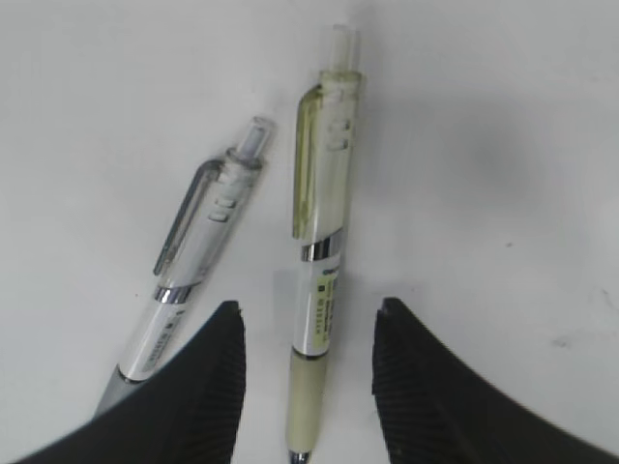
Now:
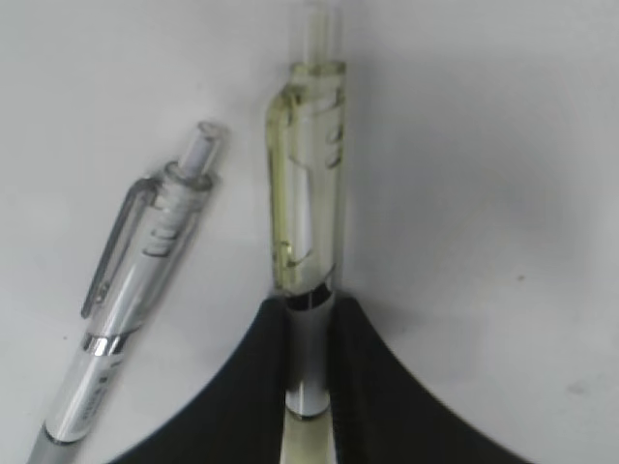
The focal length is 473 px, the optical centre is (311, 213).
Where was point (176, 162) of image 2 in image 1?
[234, 148]
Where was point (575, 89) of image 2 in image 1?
[544, 90]
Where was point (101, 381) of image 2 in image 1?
[167, 327]
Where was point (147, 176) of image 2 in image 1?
[212, 158]
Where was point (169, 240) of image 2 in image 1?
[228, 208]
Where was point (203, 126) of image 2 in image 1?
[257, 119]
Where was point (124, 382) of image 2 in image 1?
[182, 332]
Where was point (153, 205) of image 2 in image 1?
[217, 180]
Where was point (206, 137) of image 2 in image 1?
[258, 128]
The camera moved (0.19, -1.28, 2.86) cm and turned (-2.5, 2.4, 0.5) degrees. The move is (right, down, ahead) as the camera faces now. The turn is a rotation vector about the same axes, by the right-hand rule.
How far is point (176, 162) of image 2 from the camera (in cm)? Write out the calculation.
Match in image 1: (234, 148)
Lens distortion: small
With the camera's turn undone = (234, 148) rotated by (2.5, -2.4, -0.5) degrees = (212, 127)
Shift in x = 212 - 176 = 36 px
Pixels from centre = 212 - 311 = -99 px
Depth = (focal length * move right - pixels from centre * move ahead) / shift = (473 * 0.19 - (-99) * 2.86) / 36 = (89.87 - (-283.14)) / 36 = 373.01 / 36 = 10.4 cm
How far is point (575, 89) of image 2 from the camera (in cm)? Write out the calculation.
Match in image 1: (544, 90)
Lens distortion: small
With the camera's turn undone = (544, 90) rotated by (2.5, -2.4, -0.5) degrees = (521, 68)
Shift in x = 521 - 575 = -54 px
Pixels from centre = 521 - 311 = 210 px
Depth = (focal length * move right - pixels from centre * move ahead) / shift = (473 * 0.19 - 210 * 2.86) / (-54) = (89.87 - 600.6) / (-54) = -510.73 / (-54) = 9.5 cm
